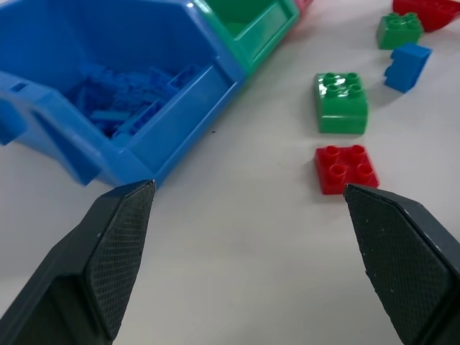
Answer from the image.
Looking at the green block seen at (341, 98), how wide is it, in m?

0.037

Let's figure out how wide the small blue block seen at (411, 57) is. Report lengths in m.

0.025

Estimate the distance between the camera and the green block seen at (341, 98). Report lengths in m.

0.211

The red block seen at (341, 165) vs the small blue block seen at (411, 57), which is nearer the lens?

red block

